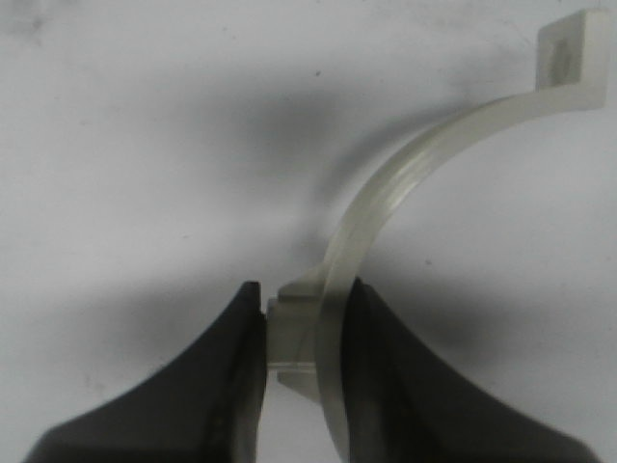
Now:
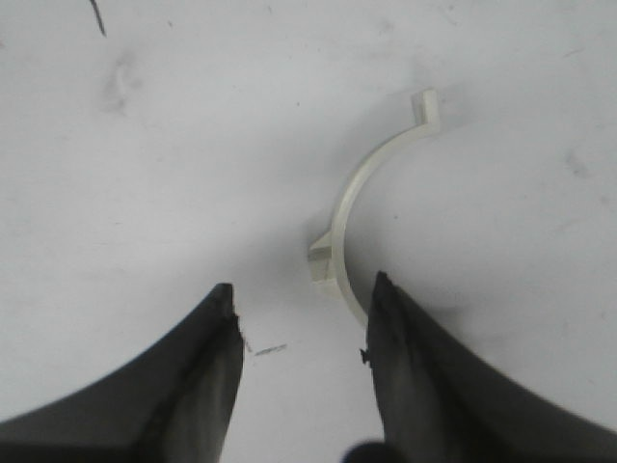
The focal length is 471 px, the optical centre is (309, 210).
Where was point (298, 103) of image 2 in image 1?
[318, 74]
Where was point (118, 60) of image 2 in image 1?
out of view
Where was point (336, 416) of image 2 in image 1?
out of view
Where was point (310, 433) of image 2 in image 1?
out of view
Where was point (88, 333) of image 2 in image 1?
out of view
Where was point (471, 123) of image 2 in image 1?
[559, 146]
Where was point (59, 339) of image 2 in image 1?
out of view
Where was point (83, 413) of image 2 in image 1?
on the gripper
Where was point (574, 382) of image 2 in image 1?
out of view
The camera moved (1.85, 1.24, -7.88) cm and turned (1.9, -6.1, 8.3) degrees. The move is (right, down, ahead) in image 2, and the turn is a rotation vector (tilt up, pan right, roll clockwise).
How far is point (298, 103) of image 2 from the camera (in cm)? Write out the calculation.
Same point in image 1: (318, 74)
Lens distortion: small
Corrected for the turn = (318, 74) rotated by (-1.9, 6.1, -8.3) degrees = (349, 87)
Parallax in x = 349 - 298 = 51 px
Pixels from centre = 349 - 309 = 40 px
Depth = (focal length * move right - pixels from centre * move ahead) / parallax = (471 * 1.85 - 40 * (-7.88)) / 51 = (871.35 - (-315.2)) / 51 = 1186.55 / 51 = 23.3 cm
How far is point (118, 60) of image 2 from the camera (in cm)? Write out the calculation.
Same point in image 1: out of view, so can't triangulate
Depth: about 23.1 cm
